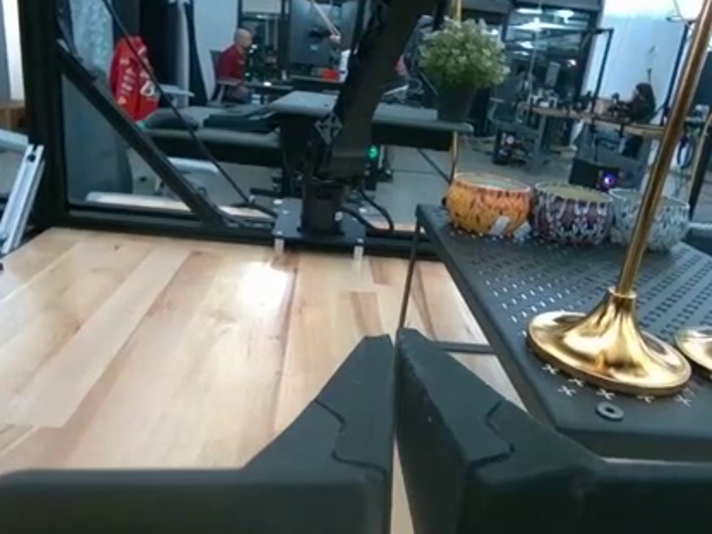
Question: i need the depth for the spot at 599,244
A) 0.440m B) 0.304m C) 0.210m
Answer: A)

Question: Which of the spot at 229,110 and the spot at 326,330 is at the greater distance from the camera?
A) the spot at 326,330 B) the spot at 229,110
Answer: B)

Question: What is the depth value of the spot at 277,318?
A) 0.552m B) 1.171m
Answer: A)

